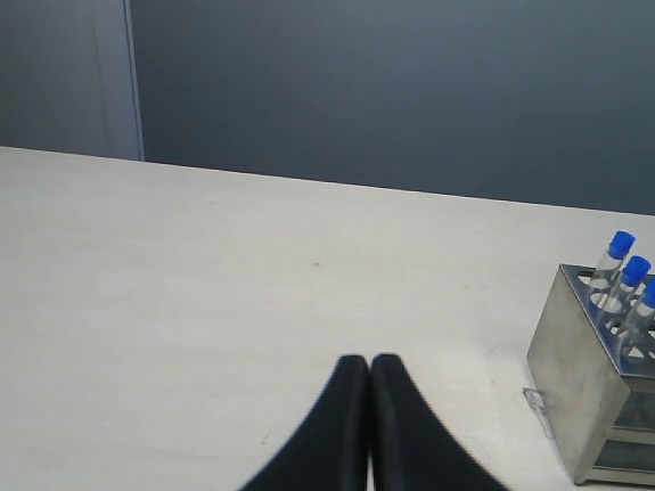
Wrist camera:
Compared with the jaws, is the rack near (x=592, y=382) on the left or the right?
(A) left
(B) right
-> (B)
how far ahead along the gripper direction is the rack
(A) 93 mm
(B) 45 mm
(C) 190 mm
-> (C)
